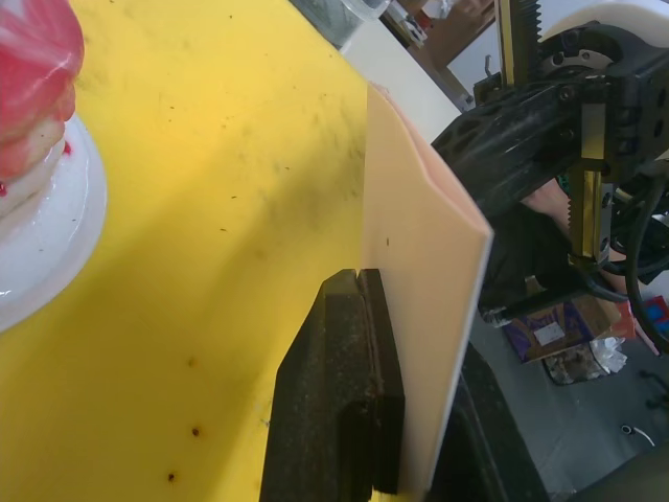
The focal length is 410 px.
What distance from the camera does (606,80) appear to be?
12.5 centimetres

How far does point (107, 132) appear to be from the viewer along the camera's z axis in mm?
171

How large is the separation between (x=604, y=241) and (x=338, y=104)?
218 mm

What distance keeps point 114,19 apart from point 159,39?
0.022m

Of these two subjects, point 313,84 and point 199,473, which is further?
point 313,84

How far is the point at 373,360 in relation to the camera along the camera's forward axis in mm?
63

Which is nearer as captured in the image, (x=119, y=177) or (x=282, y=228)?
(x=119, y=177)

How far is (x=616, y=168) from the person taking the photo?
13.2 centimetres

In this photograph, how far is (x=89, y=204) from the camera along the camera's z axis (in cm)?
13.6

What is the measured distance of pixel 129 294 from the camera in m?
0.143

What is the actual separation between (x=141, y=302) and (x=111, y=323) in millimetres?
12

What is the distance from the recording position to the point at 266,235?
0.655 ft

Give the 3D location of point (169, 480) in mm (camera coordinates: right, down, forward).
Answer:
(-50, 69, 123)

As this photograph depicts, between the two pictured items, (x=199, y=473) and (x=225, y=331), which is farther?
(x=225, y=331)

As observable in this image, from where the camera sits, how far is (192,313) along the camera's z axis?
0.505 ft

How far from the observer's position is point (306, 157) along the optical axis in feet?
0.834

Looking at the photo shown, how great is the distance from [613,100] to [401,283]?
0.357ft

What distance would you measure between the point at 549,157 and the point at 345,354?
0.360 ft

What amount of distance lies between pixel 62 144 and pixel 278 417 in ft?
0.383

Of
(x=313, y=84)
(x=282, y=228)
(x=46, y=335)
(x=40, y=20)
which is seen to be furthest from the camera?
(x=313, y=84)

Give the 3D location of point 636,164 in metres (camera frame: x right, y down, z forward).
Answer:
(0.096, -0.028, 0.131)

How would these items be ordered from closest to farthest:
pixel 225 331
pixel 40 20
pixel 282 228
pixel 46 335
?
pixel 40 20
pixel 46 335
pixel 225 331
pixel 282 228

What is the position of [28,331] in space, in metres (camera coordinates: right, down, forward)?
(-0.089, 0.023, 0.119)
